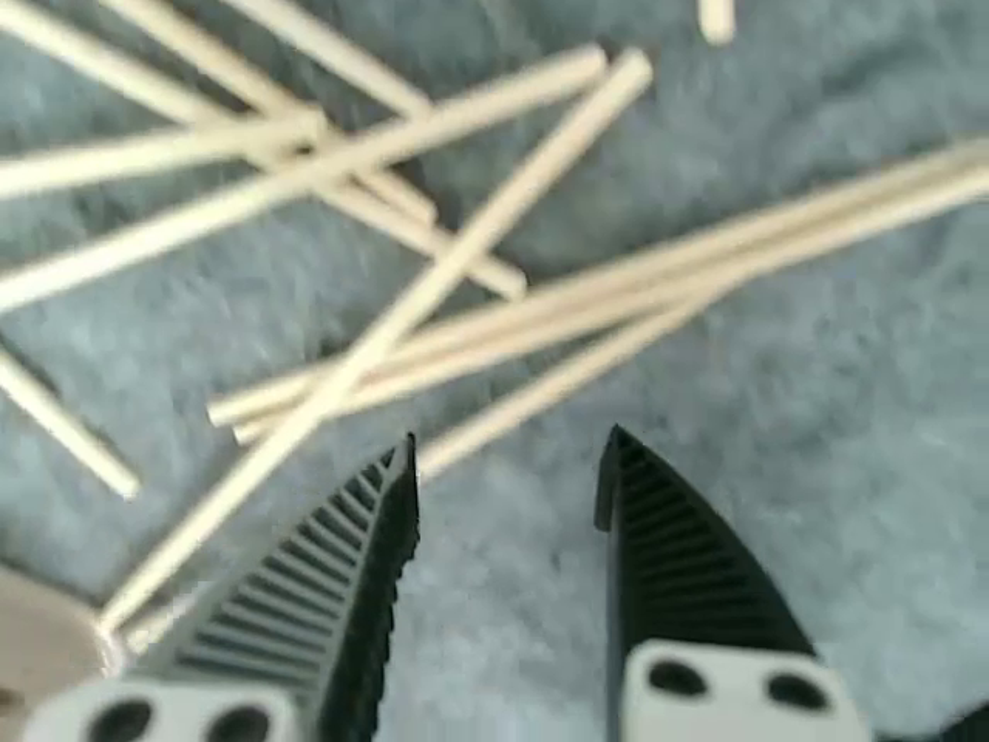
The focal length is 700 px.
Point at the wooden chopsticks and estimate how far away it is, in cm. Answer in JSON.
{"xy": [450, 263], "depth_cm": 16.2}
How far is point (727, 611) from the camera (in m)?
0.089
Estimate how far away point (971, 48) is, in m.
0.145
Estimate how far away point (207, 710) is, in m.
0.071
